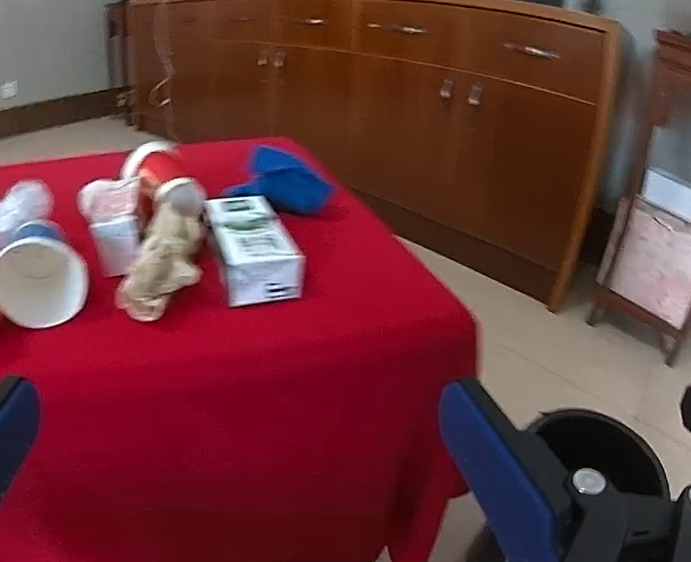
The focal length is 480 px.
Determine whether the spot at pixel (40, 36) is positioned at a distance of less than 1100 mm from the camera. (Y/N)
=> N
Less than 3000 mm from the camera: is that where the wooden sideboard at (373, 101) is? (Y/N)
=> Y
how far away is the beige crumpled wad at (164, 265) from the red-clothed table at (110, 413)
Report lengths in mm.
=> 113
